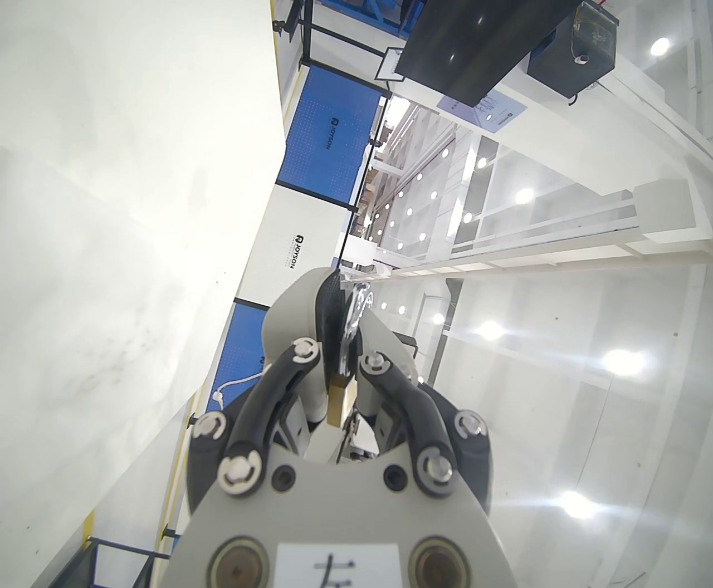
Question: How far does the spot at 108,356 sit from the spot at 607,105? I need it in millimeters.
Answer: ~4555 millimeters

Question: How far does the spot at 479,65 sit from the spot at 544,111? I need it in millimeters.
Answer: ~1325 millimeters

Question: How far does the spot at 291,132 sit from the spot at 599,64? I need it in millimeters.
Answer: ~3057 millimeters

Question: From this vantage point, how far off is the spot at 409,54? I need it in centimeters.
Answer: I'd estimate 204.8 centimeters.

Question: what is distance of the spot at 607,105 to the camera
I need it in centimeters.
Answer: Approximately 267.9 centimeters.

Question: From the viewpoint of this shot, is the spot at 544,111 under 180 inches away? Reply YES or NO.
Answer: YES.

